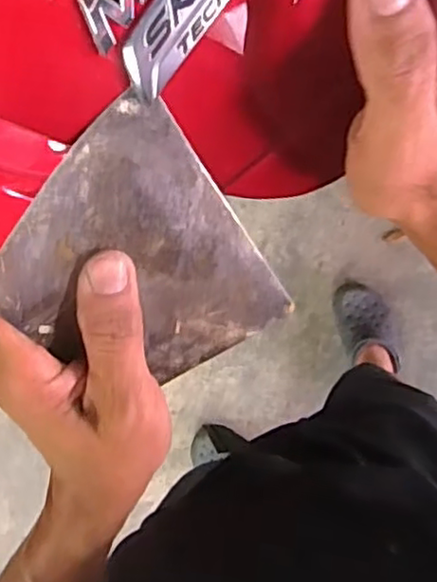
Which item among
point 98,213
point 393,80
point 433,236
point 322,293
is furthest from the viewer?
point 322,293

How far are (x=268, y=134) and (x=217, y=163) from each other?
0.024m

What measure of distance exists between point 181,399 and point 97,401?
3.796 feet

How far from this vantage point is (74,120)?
0.235 metres

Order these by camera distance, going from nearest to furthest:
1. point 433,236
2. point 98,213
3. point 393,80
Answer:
point 393,80 → point 98,213 → point 433,236

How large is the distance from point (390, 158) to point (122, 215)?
4.02 inches

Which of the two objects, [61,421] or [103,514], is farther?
[103,514]

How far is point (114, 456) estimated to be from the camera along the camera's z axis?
0.268 m

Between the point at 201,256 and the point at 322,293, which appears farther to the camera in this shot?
the point at 322,293

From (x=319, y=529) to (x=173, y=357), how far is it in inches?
7.39

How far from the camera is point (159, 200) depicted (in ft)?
0.878

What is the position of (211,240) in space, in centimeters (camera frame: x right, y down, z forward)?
(-0.4, -2.1, 28.9)

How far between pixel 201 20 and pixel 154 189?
6.6cm

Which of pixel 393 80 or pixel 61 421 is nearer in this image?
pixel 393 80

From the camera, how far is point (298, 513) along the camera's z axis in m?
0.433

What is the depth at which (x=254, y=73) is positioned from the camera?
0.254 meters

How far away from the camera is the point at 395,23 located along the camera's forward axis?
0.704ft

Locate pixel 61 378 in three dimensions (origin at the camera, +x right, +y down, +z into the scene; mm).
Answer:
(-65, 36, 263)

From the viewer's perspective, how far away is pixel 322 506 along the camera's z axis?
43.4 centimetres

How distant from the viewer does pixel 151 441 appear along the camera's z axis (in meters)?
0.279

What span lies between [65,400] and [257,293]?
4.14 inches

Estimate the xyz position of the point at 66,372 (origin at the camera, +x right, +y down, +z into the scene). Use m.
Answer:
(-0.063, 0.034, 0.265)

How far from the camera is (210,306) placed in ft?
1.012
